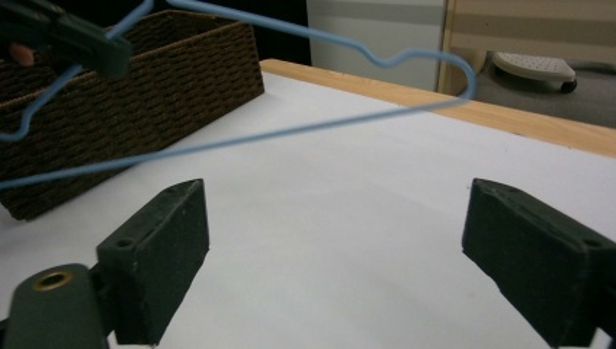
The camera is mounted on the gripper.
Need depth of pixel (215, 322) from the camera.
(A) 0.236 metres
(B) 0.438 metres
A
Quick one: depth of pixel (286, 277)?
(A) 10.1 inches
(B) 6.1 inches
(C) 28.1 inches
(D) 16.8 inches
A
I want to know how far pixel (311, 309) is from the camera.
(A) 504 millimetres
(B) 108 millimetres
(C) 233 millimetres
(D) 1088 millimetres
C
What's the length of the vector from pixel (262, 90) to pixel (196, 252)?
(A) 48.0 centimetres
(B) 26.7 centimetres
A
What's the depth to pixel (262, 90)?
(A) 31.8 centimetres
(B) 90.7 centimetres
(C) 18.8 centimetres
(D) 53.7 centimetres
D
